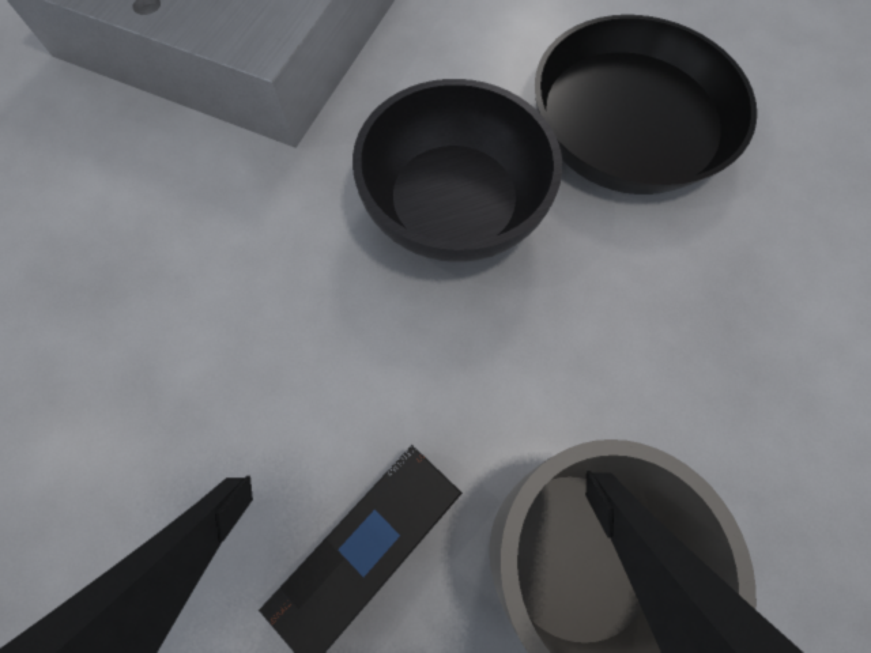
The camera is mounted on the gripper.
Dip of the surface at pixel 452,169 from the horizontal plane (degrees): 0
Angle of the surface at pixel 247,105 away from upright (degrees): 0
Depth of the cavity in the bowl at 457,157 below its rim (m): 0.03
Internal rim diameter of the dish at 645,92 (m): 0.10
